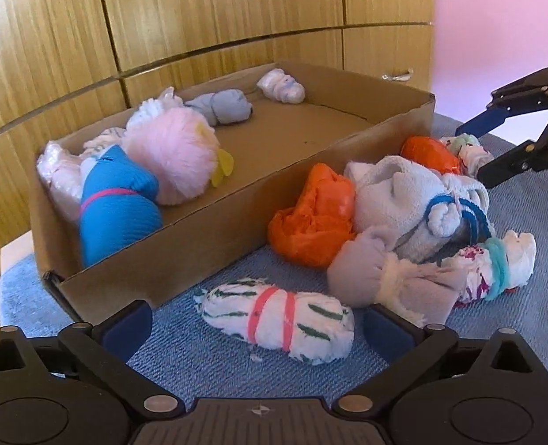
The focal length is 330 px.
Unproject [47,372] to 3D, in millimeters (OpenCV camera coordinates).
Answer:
(-54, 35, 58)

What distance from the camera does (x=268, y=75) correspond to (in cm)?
38.6

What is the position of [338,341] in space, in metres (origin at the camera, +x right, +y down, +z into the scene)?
(0.027, 0.050, 0.130)

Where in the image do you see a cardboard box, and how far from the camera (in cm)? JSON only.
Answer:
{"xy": [182, 240], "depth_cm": 16.7}

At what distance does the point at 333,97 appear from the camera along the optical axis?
0.350 metres

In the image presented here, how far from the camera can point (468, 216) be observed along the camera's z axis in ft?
0.500

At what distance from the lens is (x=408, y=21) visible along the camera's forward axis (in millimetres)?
506

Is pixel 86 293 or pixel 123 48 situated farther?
pixel 123 48

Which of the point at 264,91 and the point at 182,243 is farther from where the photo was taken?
the point at 264,91

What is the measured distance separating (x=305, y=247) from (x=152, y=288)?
0.283 ft

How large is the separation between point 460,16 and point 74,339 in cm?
76.4

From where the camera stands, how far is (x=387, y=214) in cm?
15.5

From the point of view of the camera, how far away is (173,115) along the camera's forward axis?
23.4 centimetres

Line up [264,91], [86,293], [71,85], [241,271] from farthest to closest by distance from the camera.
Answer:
[264,91] → [71,85] → [241,271] → [86,293]

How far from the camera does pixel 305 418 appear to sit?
55 mm

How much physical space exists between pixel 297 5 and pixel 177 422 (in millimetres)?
462

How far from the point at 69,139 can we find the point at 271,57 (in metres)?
0.270

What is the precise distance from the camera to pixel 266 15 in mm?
357
